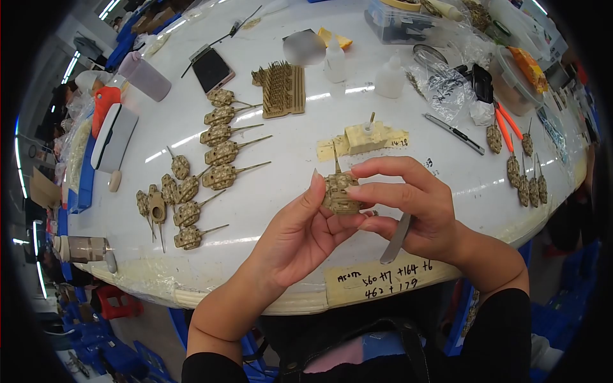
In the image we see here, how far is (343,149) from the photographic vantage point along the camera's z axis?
0.273m

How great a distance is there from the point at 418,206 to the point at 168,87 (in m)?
0.587

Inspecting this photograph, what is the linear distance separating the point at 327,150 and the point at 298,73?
0.543ft

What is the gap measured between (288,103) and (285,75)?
68 millimetres

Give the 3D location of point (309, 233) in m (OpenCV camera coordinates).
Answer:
(0.000, 0.042, 0.197)

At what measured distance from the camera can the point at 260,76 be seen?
31.0 centimetres

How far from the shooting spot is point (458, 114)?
241mm

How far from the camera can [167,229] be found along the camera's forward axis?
0.303 m

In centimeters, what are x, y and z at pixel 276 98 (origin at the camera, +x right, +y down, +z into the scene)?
(-5.6, -15.5, 29.6)

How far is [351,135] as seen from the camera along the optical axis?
24.3 cm

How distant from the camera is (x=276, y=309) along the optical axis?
248mm

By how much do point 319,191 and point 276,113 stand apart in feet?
0.636

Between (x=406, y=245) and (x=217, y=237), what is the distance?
0.886 feet

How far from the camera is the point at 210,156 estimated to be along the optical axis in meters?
0.292

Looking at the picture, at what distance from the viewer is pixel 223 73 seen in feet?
1.075

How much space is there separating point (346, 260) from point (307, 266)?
0.089 meters

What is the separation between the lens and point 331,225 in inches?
7.76

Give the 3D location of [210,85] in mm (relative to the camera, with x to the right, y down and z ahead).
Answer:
(-209, -224, 330)
